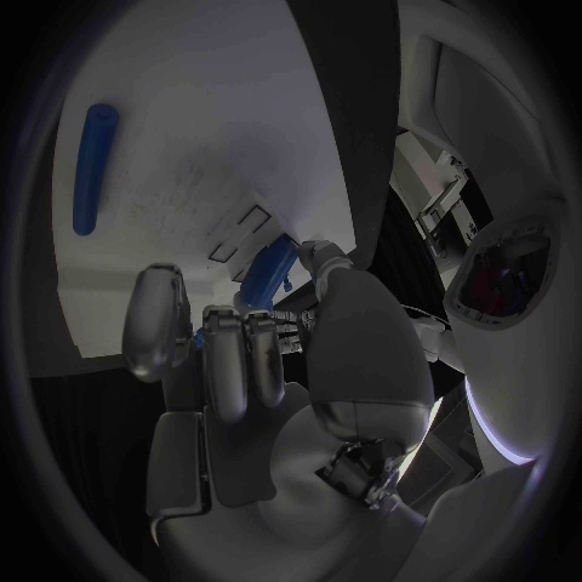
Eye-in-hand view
<question>the spot at pixel [184, 234] further than 57 millimeters from cam
A) No B) Yes</question>
<answer>B)</answer>
<question>What is the distance between the spot at pixel [267, 176] and the spot at pixel [254, 108], measured point to point?
A) 42 millimeters B) 19 millimeters</question>
<answer>A)</answer>
<question>Quick one: the spot at pixel [317, 201] or the spot at pixel [267, 176], which is farther out from the camera?
A) the spot at pixel [267, 176] B) the spot at pixel [317, 201]</question>
<answer>B)</answer>
